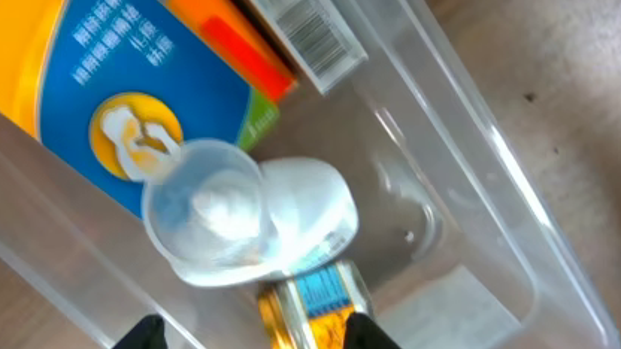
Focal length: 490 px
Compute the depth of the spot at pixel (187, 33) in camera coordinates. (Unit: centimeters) 13.4 centimeters
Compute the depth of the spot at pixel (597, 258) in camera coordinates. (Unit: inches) 11.7 inches
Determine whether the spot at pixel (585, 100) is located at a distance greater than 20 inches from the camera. No
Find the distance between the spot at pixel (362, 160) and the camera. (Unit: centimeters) 24.7 centimeters
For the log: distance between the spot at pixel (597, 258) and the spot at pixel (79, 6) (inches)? 11.8 inches
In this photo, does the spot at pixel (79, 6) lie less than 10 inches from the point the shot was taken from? Yes
